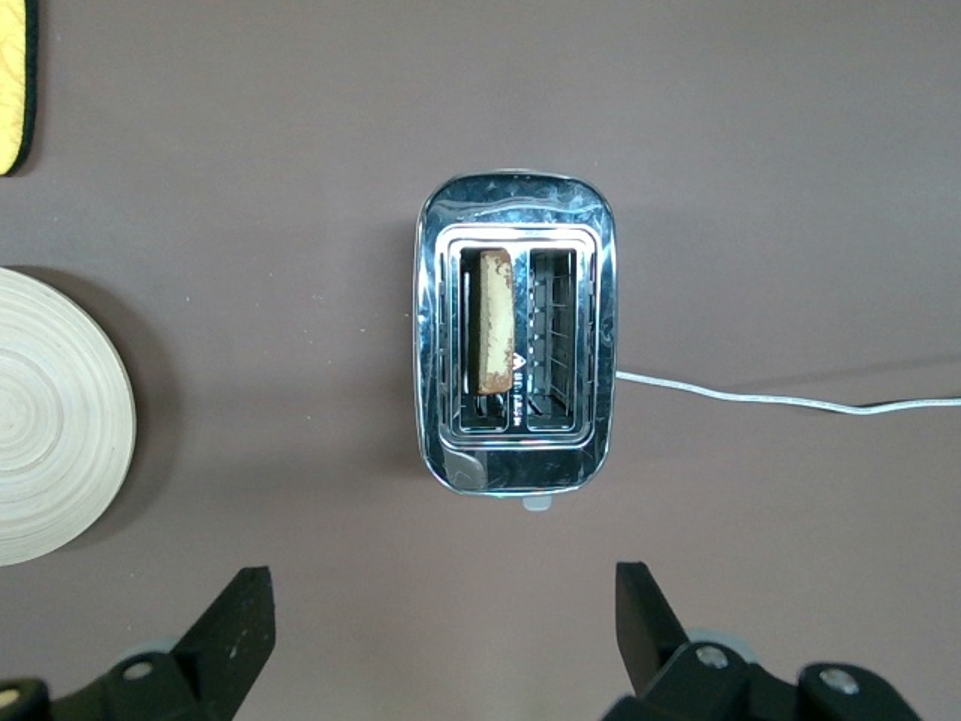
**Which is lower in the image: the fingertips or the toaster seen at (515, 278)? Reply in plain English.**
The fingertips are lower in the image.

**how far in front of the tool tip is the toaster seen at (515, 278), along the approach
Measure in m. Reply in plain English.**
Looking down the gripper's axis, the fingertips are behind the toaster seen at (515, 278) by 0.291 m.

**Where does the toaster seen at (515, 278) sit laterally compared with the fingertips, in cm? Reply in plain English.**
The left/right displacement of the toaster seen at (515, 278) relative to the tool tip is 3.8 cm right.

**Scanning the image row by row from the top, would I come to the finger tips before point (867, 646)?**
Yes.

